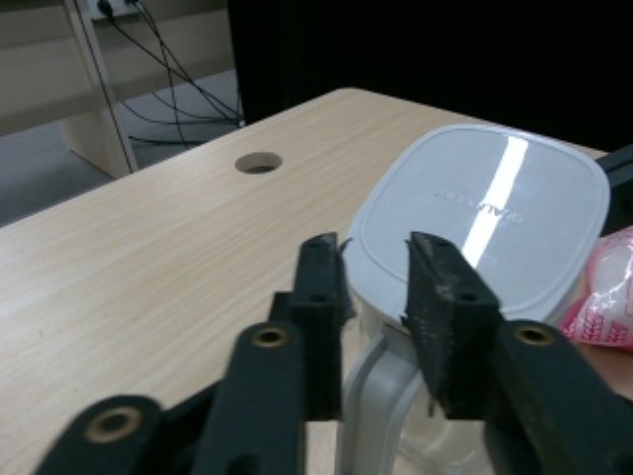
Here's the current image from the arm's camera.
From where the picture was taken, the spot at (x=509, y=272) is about 121 millimeters away.
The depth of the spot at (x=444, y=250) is 93 millimeters.
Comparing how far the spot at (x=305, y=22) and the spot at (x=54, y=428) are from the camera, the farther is the spot at (x=305, y=22).
